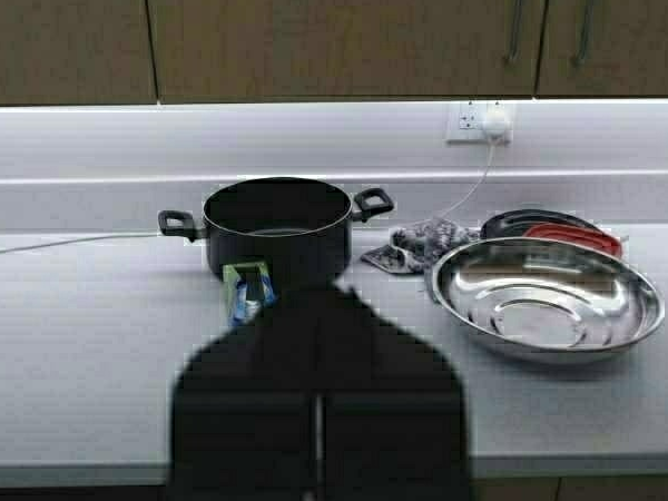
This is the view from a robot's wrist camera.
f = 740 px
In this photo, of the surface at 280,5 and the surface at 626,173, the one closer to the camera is the surface at 280,5.
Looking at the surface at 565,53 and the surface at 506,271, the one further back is the surface at 506,271.
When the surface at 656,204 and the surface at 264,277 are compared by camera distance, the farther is the surface at 656,204.
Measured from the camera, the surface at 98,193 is 115.8 centimeters away.
